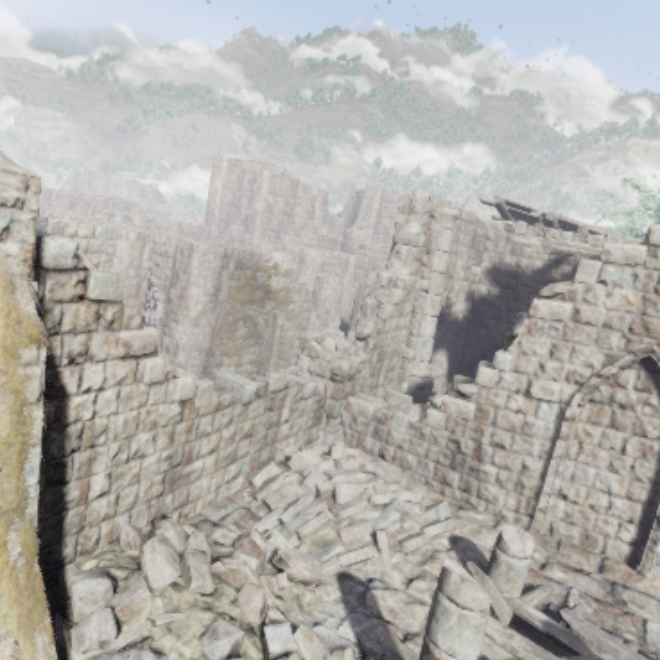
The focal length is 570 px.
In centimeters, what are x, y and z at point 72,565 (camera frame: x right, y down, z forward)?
(-362, 328, 803)

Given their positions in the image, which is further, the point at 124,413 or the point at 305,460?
the point at 305,460

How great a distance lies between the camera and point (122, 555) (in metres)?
8.46

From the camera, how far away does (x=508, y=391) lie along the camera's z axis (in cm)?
1243

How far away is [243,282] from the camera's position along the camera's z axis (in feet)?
80.6

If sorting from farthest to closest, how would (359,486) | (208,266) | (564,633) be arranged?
(208,266) → (359,486) → (564,633)

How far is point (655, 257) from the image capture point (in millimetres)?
11075

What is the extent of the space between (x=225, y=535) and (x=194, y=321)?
13614 millimetres

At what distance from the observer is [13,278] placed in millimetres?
5547

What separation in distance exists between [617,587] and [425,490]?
13.1ft

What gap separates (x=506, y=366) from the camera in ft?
40.5

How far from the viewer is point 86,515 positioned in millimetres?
8085

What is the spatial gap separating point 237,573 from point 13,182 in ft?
18.8

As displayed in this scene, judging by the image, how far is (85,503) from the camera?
7988 millimetres

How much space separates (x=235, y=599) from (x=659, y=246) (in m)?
9.56

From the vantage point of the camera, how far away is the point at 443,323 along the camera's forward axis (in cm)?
2173

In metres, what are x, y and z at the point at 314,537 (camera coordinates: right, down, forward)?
(-0.30, 3.61, 10.32)

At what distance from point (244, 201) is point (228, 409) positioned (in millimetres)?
38644

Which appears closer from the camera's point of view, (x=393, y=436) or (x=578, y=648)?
(x=578, y=648)

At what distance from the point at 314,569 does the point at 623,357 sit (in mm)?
7020

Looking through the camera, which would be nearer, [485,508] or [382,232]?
[485,508]

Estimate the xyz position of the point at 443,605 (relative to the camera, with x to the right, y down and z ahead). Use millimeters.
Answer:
(1133, 2773, 6079)

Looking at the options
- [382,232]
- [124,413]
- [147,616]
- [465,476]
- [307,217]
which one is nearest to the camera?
[147,616]
